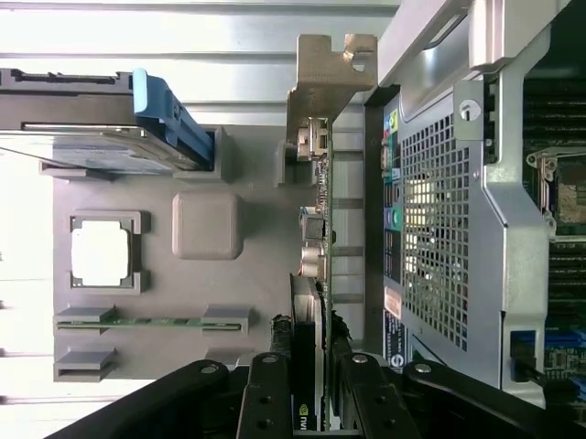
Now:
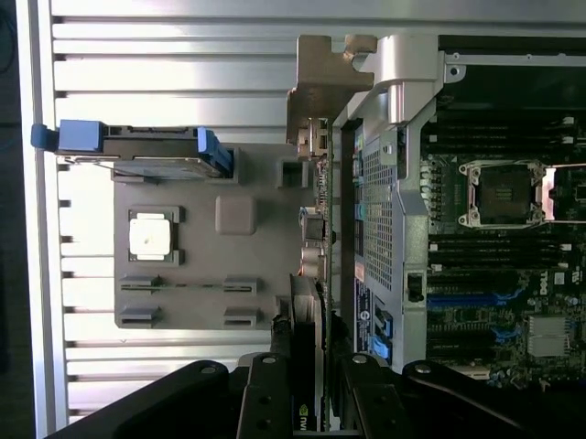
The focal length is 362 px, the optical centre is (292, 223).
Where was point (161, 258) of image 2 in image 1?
[116, 283]
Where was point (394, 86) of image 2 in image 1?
[481, 2]
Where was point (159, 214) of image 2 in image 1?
[113, 222]
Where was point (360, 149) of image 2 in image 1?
[394, 131]
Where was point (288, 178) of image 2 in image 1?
[293, 172]
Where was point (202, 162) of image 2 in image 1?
[150, 136]
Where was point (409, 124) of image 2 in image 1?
[504, 70]
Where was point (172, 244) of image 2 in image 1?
[132, 264]
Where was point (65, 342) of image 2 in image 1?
out of view
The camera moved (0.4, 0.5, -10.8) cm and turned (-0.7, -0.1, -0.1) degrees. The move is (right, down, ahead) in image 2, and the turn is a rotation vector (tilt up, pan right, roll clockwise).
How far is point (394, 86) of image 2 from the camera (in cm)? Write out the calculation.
Same point in image 1: (481, 2)
Lens distortion: small
Corrected for the turn = (481, 2) rotated by (0.7, 0.1, 0.1) degrees = (484, -4)
Disparity in x = 484 - 394 = 90 px
Pixels from centre = 484 - 292 = 192 px
Depth = (focal length * move right - pixels from centre * move ahead) / disparity = (362 * 0.4 - 192 * (-10.8)) / 90 = (144.8 - (-2073.6)) / 90 = 2218.4 / 90 = 24.6 cm
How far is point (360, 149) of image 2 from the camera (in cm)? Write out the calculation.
Same point in image 1: (394, 131)
Lens distortion: small
Corrected for the turn = (394, 131) rotated by (0.7, 0.1, 0.1) degrees = (395, 126)
Disparity in x = 395 - 360 = 35 px
Pixels from centre = 395 - 292 = 103 px
Depth = (focal length * move right - pixels from centre * move ahead) / disparity = (362 * 0.4 - 103 * (-10.8)) / 35 = (144.8 - (-1112.4)) / 35 = 1257.2 / 35 = 35.9 cm
